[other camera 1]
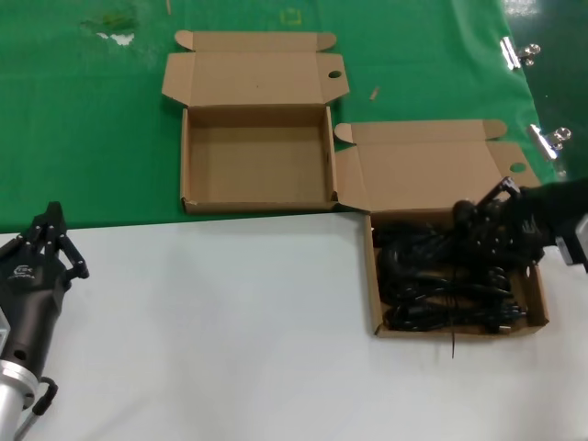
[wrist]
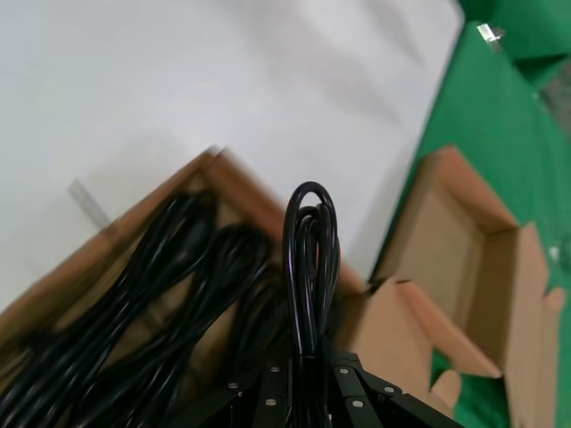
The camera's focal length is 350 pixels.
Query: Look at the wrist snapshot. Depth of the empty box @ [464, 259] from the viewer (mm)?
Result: 516 mm
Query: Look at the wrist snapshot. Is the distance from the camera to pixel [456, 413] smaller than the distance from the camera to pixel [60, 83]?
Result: no
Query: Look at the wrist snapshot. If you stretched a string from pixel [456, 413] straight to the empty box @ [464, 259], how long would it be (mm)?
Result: 209 mm
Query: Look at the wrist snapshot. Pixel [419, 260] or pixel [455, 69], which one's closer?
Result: pixel [419, 260]
